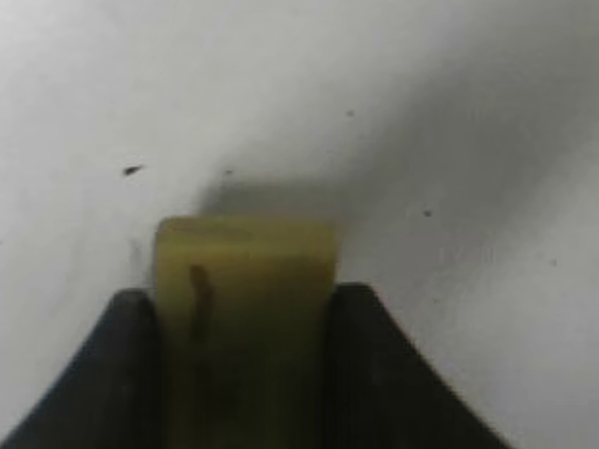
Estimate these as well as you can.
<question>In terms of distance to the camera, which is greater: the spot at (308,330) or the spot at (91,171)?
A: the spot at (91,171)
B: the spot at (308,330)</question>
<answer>A</answer>
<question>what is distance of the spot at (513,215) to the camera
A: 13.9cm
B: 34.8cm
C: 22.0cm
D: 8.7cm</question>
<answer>A</answer>
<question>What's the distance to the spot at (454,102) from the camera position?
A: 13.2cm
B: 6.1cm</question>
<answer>A</answer>
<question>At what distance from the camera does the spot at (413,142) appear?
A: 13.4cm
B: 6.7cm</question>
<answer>A</answer>
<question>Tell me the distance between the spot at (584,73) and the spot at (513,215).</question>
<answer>2.2cm</answer>
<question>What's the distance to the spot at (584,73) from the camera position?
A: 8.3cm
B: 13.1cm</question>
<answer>B</answer>
